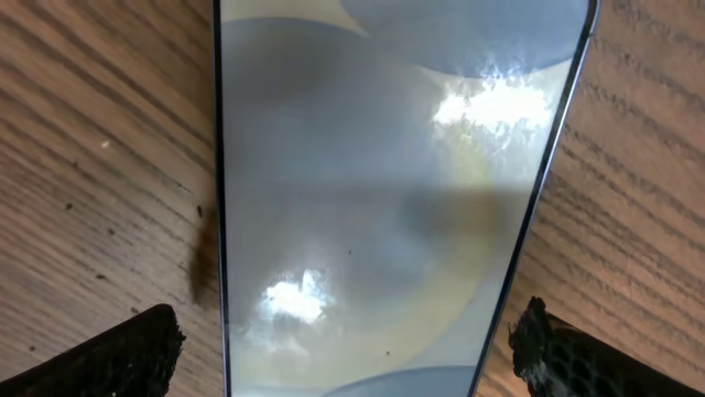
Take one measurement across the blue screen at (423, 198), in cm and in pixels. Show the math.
Real span ≈ 8.3 cm
Edge pixels: (220, 198), (537, 198)
Span in pixels = 537 - 220 = 317 px
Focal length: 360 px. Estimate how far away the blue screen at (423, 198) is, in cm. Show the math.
Depth = focal length × real span / span in pixels = 360 × 8.3 / 317 = 9.4 cm
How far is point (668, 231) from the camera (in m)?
0.099
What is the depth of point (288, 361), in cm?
11.1
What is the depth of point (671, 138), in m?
0.089
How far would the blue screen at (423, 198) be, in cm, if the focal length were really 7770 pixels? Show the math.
Depth = focal length × real span / span in pixels = 7770 × 8.3 / 317 = 203.4 cm
